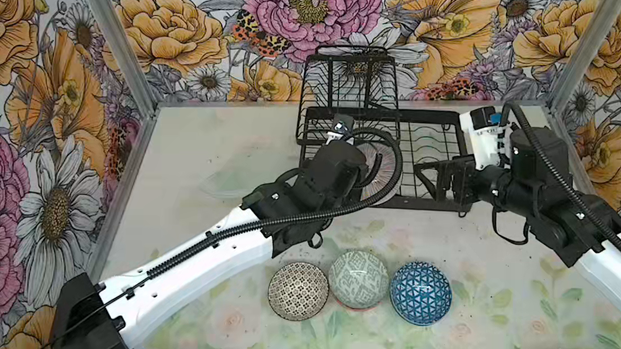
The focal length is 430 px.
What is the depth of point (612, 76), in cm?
104.0
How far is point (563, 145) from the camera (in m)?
0.530
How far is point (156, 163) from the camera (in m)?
1.114
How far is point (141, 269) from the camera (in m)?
0.452
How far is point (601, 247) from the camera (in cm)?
48.5
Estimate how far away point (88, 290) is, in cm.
42.8
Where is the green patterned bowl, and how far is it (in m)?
(358, 280), 0.880 m
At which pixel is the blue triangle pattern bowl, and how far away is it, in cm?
(420, 294), 85.6 cm
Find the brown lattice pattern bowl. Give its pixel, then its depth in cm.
(298, 291), 87.9 cm
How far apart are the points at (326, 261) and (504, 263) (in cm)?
38.8
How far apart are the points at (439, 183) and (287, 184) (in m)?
0.229
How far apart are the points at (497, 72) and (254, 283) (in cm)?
85.3
